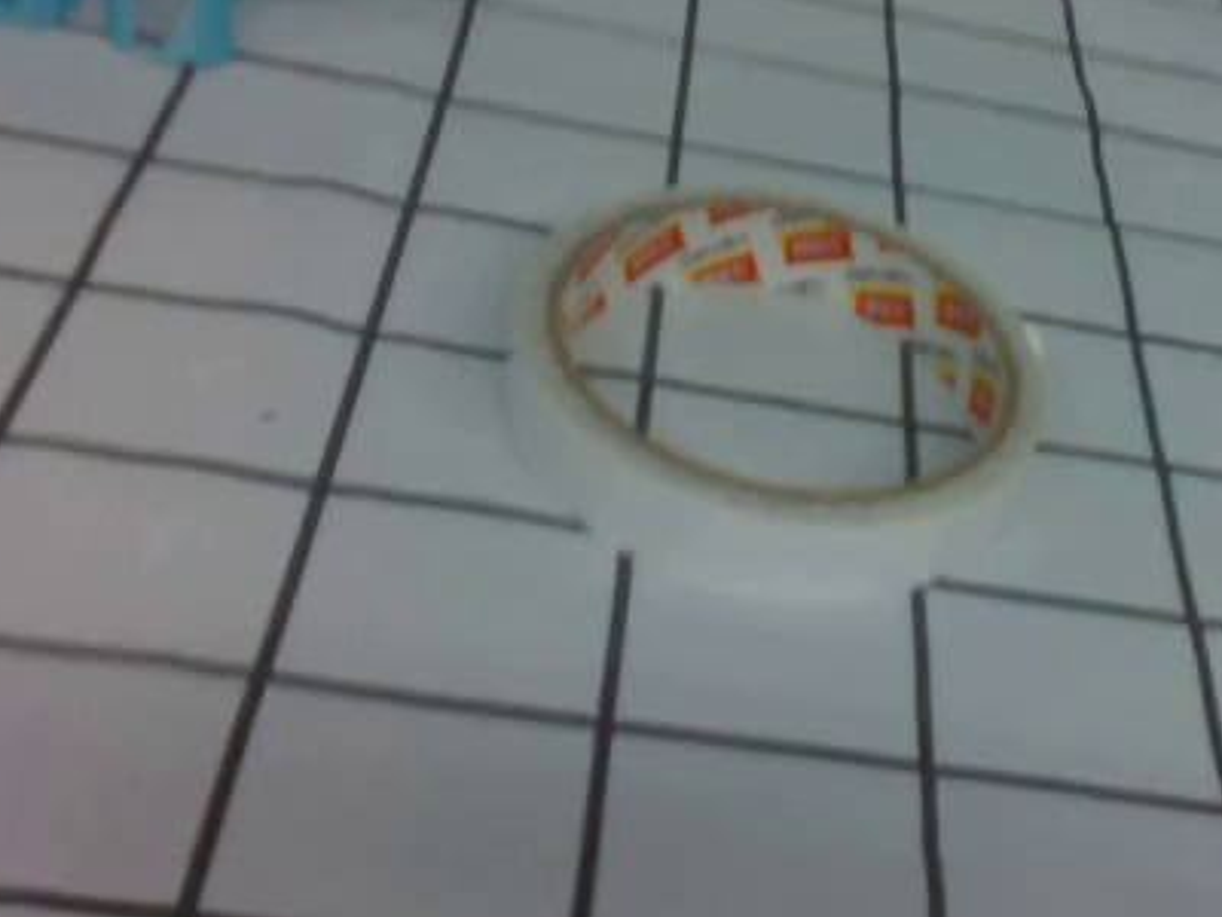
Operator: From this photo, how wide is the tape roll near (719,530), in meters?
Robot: Maybe 0.087m.
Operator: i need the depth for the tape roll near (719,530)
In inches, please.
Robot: I'd say 11.2in.
